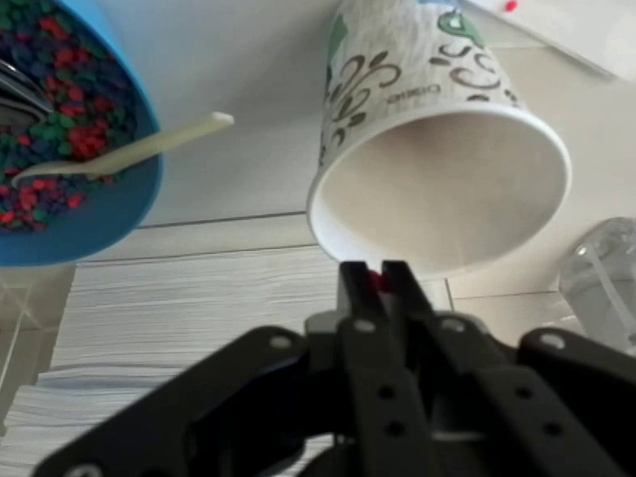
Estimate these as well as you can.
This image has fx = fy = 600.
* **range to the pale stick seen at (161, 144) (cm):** 23
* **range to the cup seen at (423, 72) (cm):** 20
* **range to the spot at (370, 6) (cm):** 25
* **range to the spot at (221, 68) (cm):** 29
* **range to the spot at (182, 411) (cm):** 10
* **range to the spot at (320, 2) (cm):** 27
